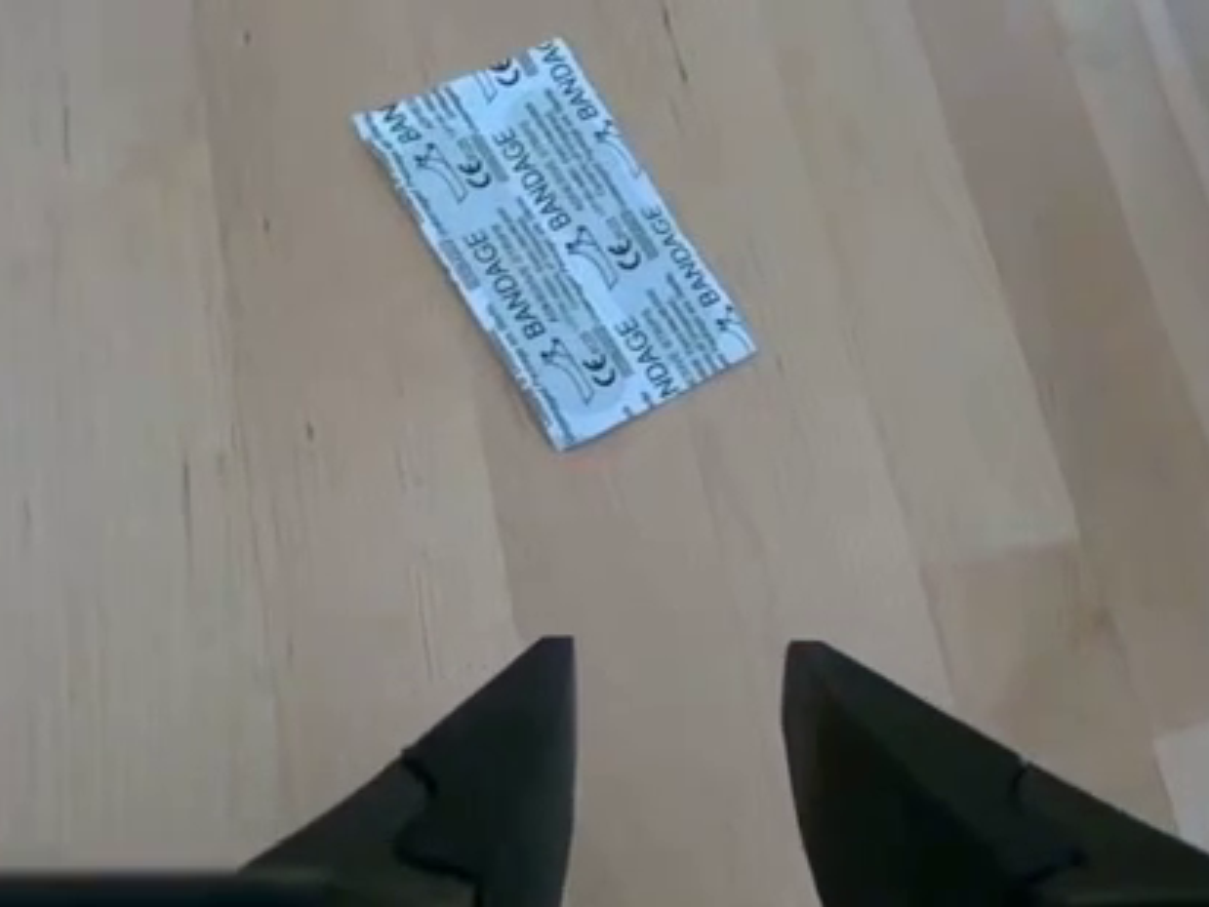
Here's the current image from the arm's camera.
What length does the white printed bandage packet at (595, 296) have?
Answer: In real life, the white printed bandage packet at (595, 296) is about 4 in long.
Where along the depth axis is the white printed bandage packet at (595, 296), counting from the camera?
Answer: The camera is separated from the white printed bandage packet at (595, 296) by 8 in.
